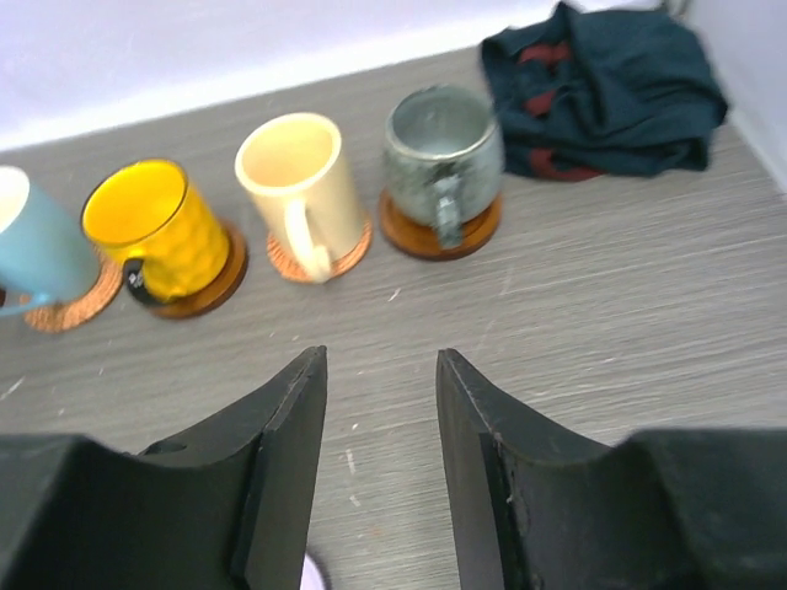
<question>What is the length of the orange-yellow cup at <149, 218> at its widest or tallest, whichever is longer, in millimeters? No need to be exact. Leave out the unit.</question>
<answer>115</answer>
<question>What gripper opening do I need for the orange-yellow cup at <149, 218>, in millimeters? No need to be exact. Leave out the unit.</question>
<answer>78</answer>
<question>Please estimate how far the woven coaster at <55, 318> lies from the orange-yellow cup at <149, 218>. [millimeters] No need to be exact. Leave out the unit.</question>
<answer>133</answer>
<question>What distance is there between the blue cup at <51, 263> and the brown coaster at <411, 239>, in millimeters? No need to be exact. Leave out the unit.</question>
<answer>301</answer>
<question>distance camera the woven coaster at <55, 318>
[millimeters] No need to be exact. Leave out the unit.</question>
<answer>439</answer>
